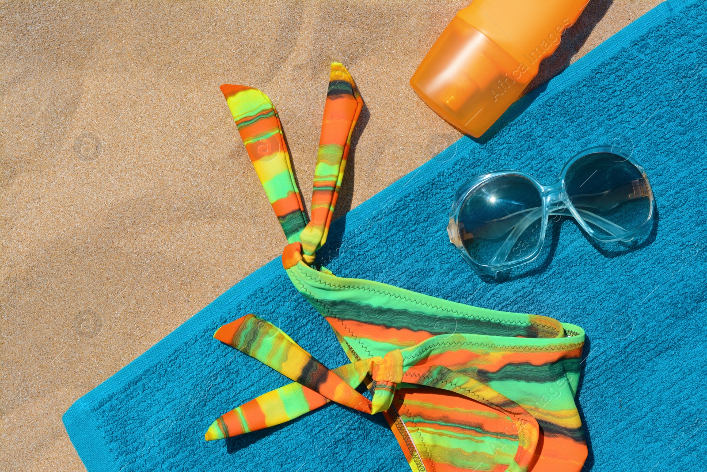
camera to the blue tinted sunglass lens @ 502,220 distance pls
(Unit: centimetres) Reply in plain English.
The estimated depth of the blue tinted sunglass lens @ 502,220 from the camera is 35.4cm.
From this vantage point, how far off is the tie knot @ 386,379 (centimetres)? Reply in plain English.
Along the camera's viewing axis, the tie knot @ 386,379 is 33.9cm out.
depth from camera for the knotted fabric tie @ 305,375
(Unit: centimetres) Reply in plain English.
Along the camera's viewing axis, the knotted fabric tie @ 305,375 is 35.1cm out.
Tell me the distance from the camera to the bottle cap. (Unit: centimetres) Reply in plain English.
The distance between the lens and the bottle cap is 35.5cm.
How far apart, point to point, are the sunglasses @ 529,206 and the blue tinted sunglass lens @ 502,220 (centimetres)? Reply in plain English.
The straight-line distance between the sunglasses @ 529,206 and the blue tinted sunglass lens @ 502,220 is 2.1cm.
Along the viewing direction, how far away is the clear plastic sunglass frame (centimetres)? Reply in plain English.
From the viewpoint of this photo, the clear plastic sunglass frame is 35.8cm away.
